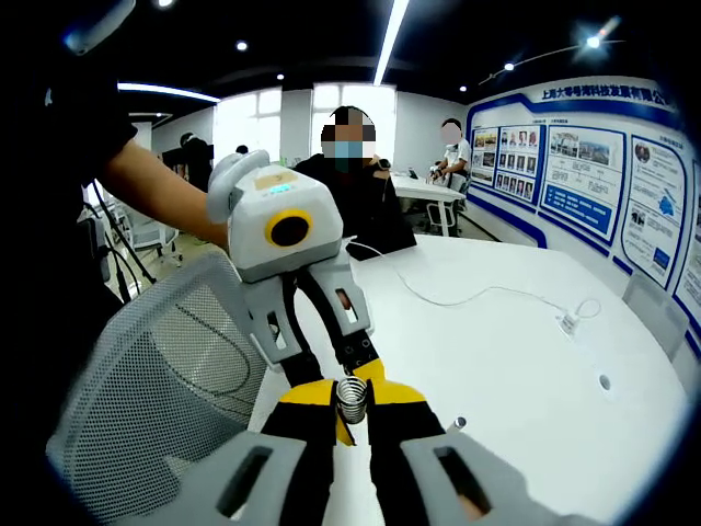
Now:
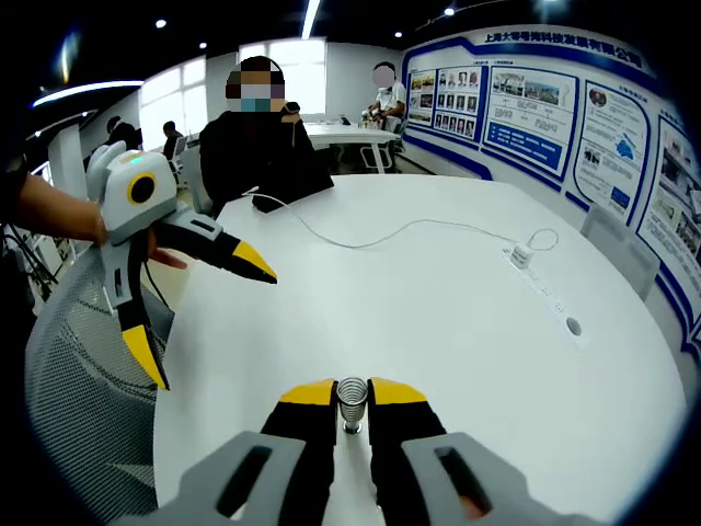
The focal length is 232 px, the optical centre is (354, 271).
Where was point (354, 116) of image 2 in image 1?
[421, 170]
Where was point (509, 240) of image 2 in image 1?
[561, 308]
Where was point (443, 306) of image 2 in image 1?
[509, 360]
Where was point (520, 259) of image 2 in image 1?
[569, 325]
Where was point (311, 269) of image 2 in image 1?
[408, 319]
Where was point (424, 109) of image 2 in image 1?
[486, 167]
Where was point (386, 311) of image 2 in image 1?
[468, 360]
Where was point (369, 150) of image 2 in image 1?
[435, 207]
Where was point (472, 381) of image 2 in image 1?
[527, 417]
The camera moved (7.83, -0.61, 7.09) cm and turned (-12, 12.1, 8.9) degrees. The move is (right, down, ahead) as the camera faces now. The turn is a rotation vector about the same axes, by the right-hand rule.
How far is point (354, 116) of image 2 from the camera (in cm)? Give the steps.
Same point in image 1: (421, 170)
Lens distortion: too large to triangulate
Depth by eye ≈ 370.4 cm
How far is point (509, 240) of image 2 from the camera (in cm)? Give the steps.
Same point in image 1: (561, 308)
Lens distortion: too large to triangulate
Depth by eye ≈ 44.0 cm
